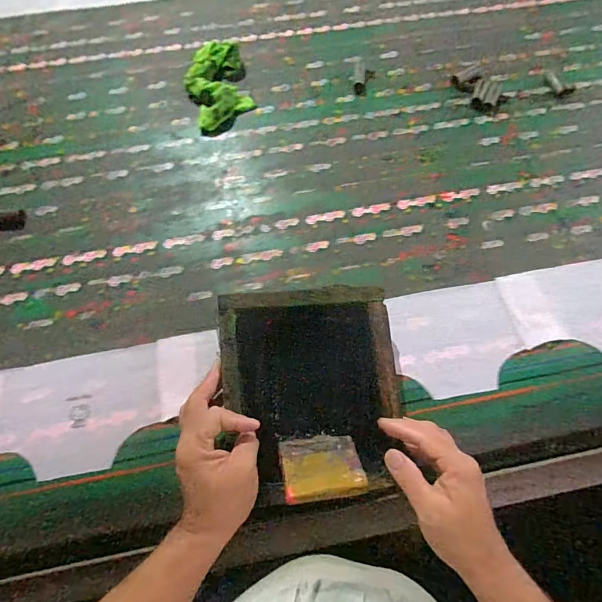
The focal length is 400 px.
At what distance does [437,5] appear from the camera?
34.01 inches

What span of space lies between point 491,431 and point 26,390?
63.0 cm

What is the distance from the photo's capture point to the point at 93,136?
0.718m

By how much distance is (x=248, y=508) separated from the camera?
15.67 inches

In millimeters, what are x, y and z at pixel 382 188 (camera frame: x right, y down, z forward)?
(137, -189, 663)

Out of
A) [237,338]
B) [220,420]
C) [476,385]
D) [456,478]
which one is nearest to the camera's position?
[456,478]

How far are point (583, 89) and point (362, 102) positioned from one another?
423 mm

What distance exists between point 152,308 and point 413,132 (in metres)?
0.545

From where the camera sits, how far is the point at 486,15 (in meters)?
0.863

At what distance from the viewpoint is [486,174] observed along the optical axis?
67.4 centimetres

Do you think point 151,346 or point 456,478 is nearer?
point 456,478

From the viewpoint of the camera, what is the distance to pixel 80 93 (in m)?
0.769

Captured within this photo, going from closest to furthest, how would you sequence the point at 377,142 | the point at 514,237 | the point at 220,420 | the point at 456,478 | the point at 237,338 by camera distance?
1. the point at 456,478
2. the point at 220,420
3. the point at 237,338
4. the point at 514,237
5. the point at 377,142

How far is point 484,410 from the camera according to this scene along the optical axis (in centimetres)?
52.9

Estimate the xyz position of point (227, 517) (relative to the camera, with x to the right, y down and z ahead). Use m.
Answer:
(-0.072, 0.212, 0.386)

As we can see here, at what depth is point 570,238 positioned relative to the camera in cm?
62.3

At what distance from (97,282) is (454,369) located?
0.533 metres

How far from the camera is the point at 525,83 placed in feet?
2.488

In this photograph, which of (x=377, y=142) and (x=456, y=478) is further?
(x=377, y=142)

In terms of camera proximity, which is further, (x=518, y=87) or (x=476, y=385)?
(x=518, y=87)

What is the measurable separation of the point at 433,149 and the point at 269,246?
342 millimetres

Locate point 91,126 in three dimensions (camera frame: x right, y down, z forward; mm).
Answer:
(-384, -320, 727)

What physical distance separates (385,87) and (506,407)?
1.998 feet
